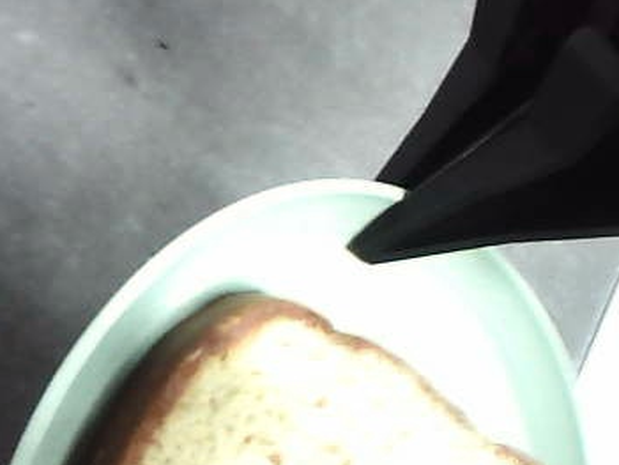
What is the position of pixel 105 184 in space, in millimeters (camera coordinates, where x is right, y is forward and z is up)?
(-84, 340, 19)

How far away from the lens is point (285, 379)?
0.594ft

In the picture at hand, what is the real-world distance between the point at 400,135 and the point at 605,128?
0.244 metres

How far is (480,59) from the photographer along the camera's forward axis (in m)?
0.208

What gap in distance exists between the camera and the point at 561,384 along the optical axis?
0.724 feet

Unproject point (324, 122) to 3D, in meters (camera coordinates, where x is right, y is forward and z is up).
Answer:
(0.007, 0.396, 0.053)

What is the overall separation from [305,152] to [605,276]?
18.5 centimetres

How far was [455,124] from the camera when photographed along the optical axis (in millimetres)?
211

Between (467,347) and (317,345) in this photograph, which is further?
(467,347)

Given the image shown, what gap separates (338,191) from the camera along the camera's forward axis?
0.637 ft

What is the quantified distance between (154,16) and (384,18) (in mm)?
124

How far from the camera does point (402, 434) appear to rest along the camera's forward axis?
7.42 inches

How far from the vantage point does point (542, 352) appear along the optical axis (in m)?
0.225

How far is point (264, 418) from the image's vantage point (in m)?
0.175

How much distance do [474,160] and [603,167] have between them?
0.030 metres

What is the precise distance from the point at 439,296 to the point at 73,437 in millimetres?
113

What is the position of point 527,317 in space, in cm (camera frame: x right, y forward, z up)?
(6.2, 22.4, -2.4)

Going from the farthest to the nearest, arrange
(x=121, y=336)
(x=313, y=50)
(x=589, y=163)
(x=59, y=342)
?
(x=313, y=50) → (x=59, y=342) → (x=589, y=163) → (x=121, y=336)

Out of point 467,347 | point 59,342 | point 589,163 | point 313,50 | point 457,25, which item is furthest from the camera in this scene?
point 457,25

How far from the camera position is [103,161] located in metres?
0.343

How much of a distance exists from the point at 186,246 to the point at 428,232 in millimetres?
63

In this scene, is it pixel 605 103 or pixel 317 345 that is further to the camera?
pixel 317 345
